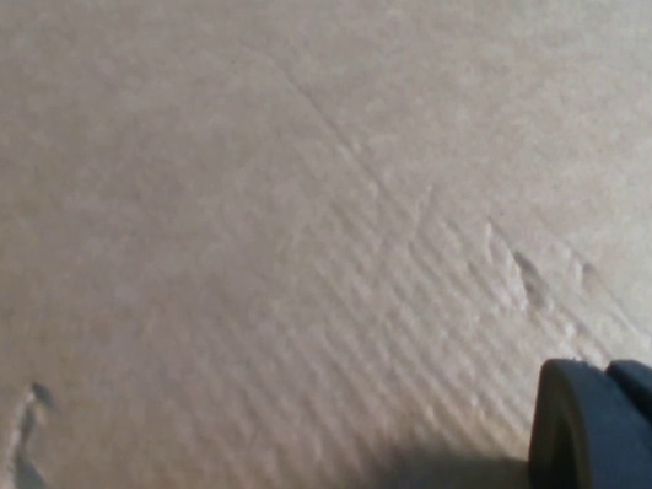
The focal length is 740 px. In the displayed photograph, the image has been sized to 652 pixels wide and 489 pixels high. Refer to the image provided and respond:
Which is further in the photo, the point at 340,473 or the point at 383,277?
the point at 383,277

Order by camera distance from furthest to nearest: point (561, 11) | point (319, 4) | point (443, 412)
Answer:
1. point (561, 11)
2. point (319, 4)
3. point (443, 412)

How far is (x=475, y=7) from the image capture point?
0.178m

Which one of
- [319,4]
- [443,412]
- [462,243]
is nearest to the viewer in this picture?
[443,412]

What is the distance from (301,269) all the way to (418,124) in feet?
0.149

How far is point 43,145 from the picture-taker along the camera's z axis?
0.121 m

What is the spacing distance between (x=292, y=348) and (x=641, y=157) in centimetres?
9.7

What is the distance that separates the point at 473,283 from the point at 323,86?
0.049 m

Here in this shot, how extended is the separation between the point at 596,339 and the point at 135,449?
0.082 metres

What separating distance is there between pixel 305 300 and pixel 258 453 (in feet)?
0.087

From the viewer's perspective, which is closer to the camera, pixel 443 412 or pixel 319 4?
pixel 443 412

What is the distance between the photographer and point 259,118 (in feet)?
0.454

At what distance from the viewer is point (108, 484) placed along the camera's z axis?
9.6cm

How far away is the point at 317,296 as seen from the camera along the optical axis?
4.76 inches

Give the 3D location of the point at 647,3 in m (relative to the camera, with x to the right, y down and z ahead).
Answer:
(0.085, -0.064, 0.202)

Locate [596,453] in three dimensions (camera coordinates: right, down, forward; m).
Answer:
(0.031, 0.024, 0.087)

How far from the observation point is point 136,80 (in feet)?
0.442

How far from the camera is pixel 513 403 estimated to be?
0.122 meters

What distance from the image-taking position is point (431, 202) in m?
0.140

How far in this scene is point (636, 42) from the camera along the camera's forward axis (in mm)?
190

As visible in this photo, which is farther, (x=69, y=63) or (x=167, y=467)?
(x=69, y=63)

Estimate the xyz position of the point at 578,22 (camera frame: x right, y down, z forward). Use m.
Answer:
(0.062, -0.054, 0.187)
